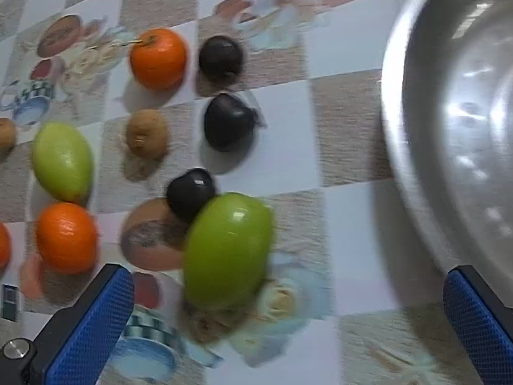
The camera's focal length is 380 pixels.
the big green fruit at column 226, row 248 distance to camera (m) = 0.15
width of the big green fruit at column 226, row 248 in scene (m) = 0.03
